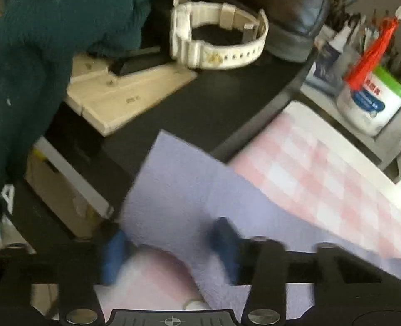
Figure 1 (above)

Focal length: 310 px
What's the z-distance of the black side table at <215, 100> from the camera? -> Estimated at 22.2 cm.
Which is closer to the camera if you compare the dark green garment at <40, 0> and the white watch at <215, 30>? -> The dark green garment is nearer the lens.
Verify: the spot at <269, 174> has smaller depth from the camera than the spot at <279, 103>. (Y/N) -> Y
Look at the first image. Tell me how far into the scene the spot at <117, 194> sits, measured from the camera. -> Depth: 17.1 cm.
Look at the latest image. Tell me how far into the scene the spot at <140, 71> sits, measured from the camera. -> The camera is 22.6 cm from the spot at <140, 71>.
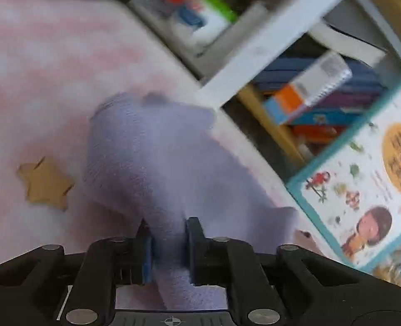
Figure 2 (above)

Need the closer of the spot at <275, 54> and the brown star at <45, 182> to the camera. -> The nearer one is the brown star at <45, 182>.
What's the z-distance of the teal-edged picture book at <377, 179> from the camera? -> It's roughly 45.1 cm from the lens.
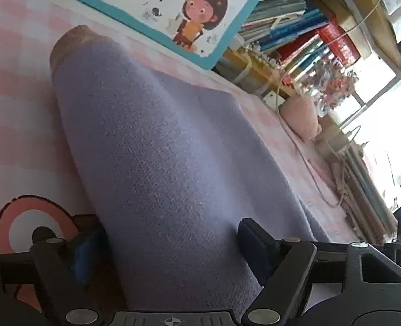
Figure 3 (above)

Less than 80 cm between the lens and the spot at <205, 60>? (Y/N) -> Y
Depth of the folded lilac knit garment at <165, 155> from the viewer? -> Maybe 13.3 cm.
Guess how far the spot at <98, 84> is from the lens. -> I'd estimate 14.4 cm.
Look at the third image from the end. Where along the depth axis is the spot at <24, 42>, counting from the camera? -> It's roughly 12.6 cm from the lens.
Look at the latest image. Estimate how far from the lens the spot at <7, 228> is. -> Approximately 12.1 cm.
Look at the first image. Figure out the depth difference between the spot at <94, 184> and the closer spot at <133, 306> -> by 5.7 cm
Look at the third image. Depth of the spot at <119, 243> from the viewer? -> About 12.1 cm.
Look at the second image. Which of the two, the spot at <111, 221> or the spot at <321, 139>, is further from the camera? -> The spot at <321, 139> is further away.
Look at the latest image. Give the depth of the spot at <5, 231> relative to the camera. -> It's roughly 12.0 cm from the lens.
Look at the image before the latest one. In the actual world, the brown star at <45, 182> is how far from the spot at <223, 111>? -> Somewhere around 37.0 cm.
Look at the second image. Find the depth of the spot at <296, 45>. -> About 46.1 cm.
